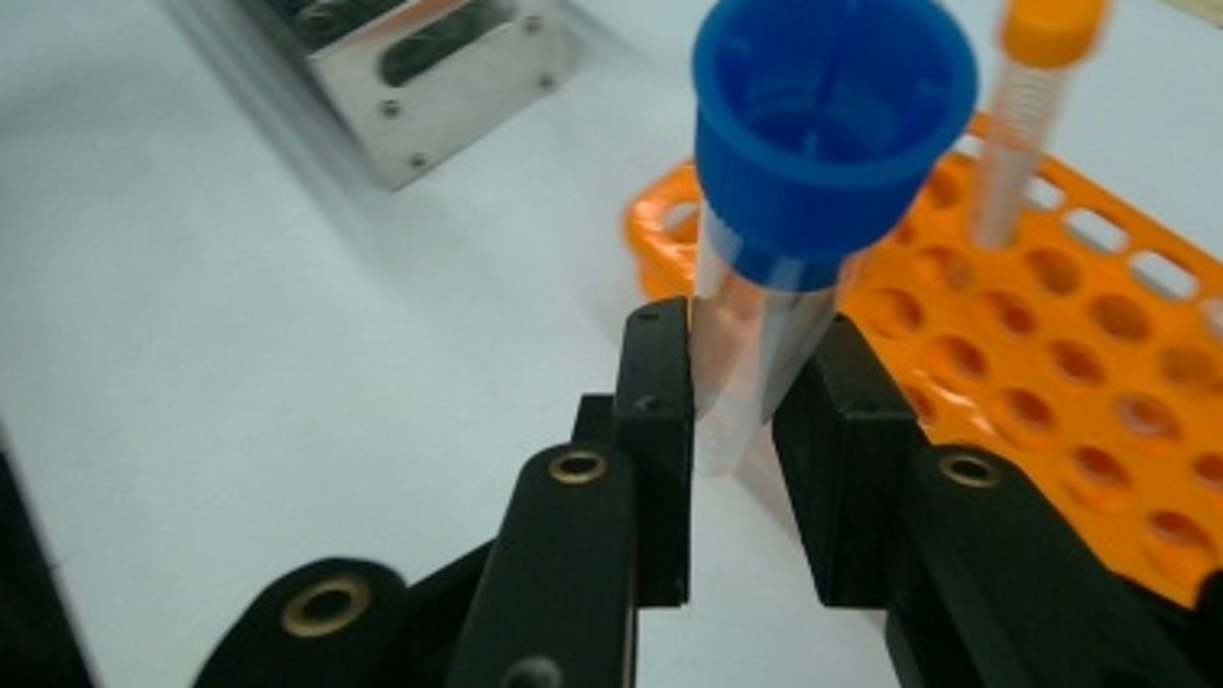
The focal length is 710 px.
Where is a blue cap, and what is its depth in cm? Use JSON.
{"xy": [835, 69], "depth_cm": 5.2}
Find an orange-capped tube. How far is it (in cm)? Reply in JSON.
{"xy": [1055, 8], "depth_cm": 15.0}
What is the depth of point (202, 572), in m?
0.234
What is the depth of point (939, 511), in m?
0.062
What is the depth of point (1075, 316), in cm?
20.2
